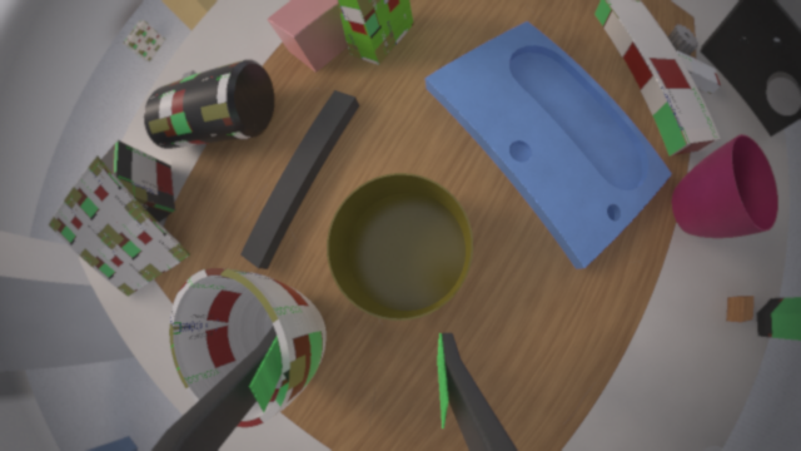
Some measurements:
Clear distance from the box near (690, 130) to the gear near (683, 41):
3.2 cm
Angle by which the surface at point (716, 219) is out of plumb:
4°
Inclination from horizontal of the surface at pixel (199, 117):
48°
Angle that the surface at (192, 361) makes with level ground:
88°
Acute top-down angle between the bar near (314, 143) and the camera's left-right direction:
62°
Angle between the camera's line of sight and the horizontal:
77°
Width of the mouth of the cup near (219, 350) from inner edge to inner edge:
7.8 cm
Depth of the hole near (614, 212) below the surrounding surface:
0.9 cm
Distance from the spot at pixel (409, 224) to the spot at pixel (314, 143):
9.4 cm
